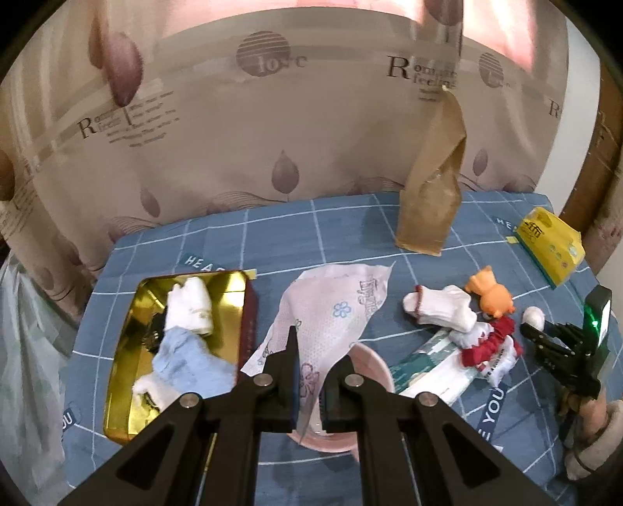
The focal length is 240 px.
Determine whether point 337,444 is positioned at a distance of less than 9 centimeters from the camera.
no
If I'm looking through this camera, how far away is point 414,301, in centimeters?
Roughly 26.8 centimeters from the viewpoint.
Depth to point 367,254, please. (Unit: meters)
Estimated at 0.354 meters.
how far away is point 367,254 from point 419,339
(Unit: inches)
Close to 5.9 inches.
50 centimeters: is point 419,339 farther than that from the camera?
no
